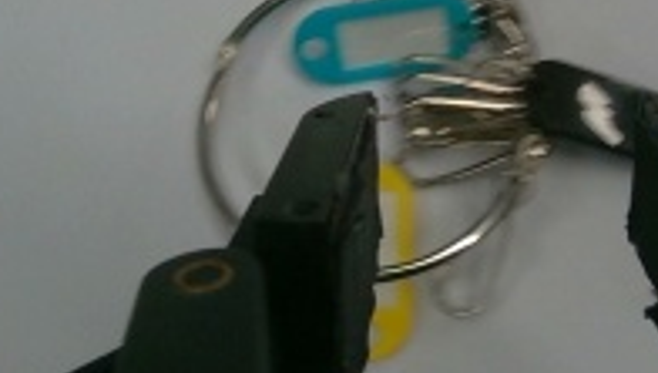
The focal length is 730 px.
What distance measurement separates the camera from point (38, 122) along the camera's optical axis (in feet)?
0.68

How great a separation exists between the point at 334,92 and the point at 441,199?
0.04 meters

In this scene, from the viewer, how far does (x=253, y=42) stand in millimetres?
203

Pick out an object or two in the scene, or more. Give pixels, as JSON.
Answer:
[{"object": "key ring", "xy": [384, 38]}]

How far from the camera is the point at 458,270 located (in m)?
0.18

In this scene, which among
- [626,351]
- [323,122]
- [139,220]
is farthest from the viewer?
[139,220]

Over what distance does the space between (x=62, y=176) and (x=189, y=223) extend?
0.04m

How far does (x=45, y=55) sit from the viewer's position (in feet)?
0.69

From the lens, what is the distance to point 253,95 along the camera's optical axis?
20.0 centimetres

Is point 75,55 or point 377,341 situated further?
point 75,55

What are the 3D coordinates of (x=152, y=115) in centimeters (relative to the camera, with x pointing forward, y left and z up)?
(20.3, 4.6, 1.9)

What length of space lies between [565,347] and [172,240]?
0.336ft

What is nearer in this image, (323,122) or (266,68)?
(323,122)

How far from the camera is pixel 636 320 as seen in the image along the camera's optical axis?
0.18 meters

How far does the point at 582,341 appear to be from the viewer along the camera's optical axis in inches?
6.99

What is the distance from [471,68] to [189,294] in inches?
5.17

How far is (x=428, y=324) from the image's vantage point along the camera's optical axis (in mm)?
183

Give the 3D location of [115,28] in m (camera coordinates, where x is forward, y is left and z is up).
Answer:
(0.209, 0.058, 0.044)
